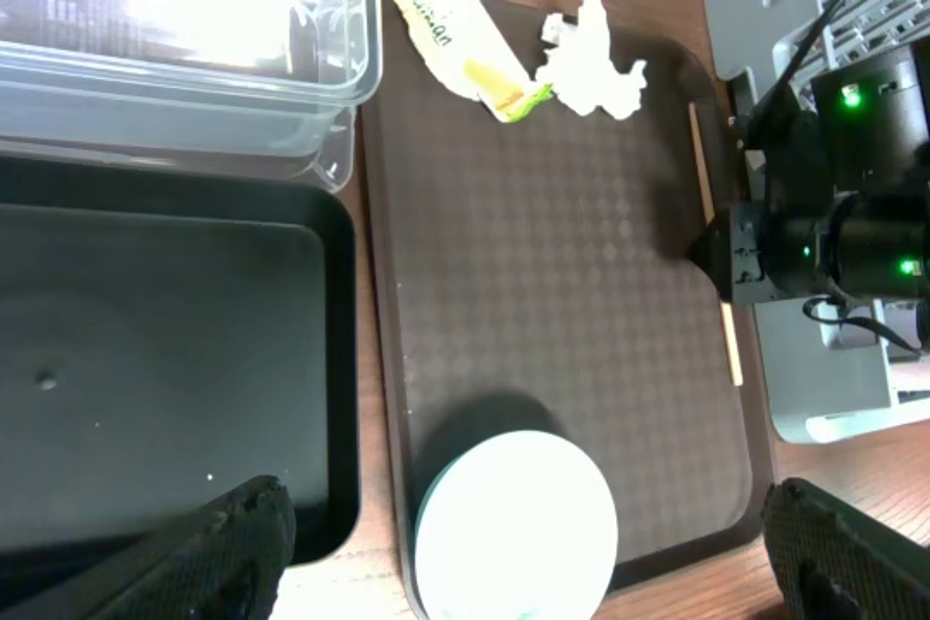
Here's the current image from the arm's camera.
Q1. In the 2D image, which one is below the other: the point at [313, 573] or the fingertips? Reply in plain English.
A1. In the 2D image, the point at [313, 573] is below the fingertips.

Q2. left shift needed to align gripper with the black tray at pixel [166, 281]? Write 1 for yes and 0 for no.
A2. 1

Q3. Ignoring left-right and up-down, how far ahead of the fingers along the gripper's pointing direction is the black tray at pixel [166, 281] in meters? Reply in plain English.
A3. Looks like 0.188 m.

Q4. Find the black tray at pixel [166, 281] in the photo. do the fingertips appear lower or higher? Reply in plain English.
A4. In the photo, the fingertips appear lower than the black tray at pixel [166, 281].

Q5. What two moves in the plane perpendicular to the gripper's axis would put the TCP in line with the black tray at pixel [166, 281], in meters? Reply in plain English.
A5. Move 0.184 m to the left and 0.039 m down.

